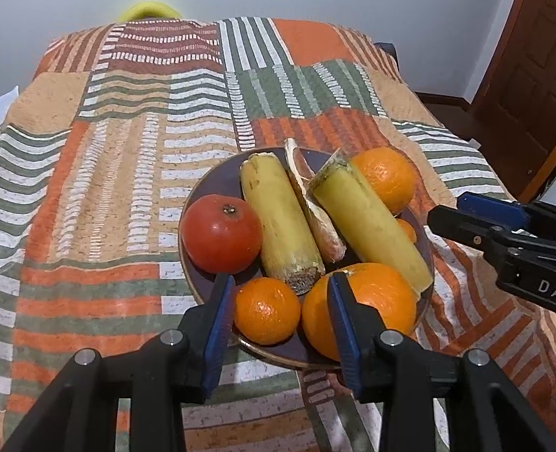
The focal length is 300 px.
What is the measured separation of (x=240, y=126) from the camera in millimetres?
321

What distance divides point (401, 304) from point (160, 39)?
0.50 metres

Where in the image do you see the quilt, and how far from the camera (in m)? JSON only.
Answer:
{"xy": [88, 184], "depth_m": 0.221}

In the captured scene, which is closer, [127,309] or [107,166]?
[127,309]

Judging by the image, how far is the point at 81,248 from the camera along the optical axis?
18.6 centimetres

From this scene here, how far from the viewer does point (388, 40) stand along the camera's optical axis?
4.274 ft

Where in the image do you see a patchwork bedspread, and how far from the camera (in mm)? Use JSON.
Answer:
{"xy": [113, 194], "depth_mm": 223}

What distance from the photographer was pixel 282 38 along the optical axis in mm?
442

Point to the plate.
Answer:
(205, 281)

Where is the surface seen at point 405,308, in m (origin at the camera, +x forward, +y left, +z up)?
(0.143, -0.067, -0.044)

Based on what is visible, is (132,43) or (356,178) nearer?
(356,178)

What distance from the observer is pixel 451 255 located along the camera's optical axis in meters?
0.24

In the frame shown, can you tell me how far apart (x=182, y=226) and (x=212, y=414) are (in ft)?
0.37

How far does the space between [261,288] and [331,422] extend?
9.4cm

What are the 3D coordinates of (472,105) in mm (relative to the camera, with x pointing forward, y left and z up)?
(1721, -1438, 867)

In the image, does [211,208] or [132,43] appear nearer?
[211,208]

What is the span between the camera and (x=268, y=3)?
1.01 metres

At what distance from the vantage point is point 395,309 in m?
0.14

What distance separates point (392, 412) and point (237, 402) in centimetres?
12.7

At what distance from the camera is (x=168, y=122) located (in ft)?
0.98
